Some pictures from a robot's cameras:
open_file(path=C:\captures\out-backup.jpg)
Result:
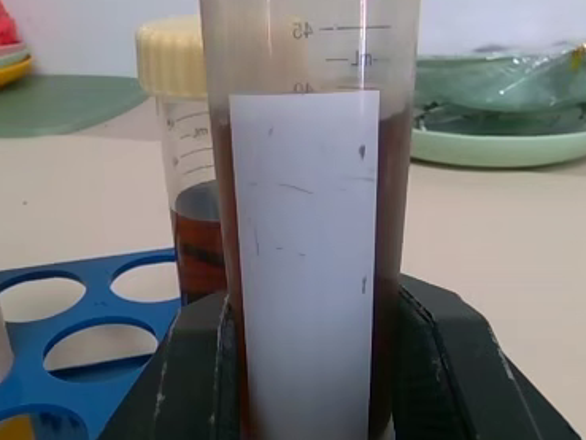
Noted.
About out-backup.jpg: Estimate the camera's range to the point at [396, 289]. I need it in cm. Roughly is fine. 8 cm.
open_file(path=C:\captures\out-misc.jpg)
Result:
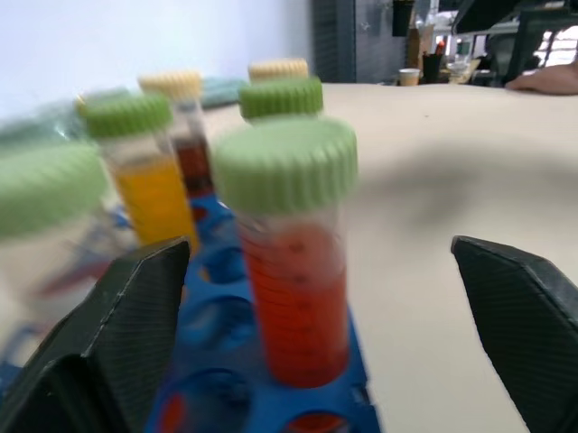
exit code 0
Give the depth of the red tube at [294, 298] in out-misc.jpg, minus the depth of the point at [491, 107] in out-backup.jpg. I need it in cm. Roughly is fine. -32 cm.
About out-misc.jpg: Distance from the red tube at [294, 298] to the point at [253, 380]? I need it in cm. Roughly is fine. 4 cm.
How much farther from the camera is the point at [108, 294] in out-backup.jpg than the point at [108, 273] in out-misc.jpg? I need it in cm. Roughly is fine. 10 cm.
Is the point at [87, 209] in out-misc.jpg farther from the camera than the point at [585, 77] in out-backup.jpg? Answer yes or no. No.
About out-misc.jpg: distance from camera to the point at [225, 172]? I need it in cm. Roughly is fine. 7 cm.
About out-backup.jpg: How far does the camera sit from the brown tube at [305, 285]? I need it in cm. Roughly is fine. 8 cm.
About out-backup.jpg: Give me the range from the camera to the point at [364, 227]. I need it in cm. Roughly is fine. 8 cm.
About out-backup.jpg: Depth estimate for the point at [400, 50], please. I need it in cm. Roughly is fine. 8 cm.
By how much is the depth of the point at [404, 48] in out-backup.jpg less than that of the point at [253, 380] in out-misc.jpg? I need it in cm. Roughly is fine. 3 cm.
